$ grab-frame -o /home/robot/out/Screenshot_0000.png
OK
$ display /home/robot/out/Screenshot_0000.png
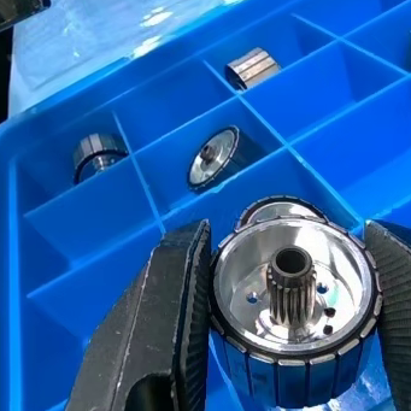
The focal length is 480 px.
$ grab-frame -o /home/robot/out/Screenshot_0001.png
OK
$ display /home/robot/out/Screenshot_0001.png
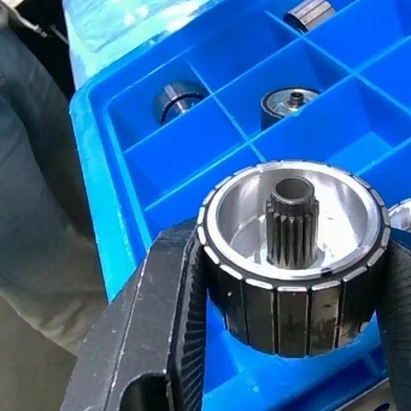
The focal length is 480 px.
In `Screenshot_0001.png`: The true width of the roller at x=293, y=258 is 3.2cm.
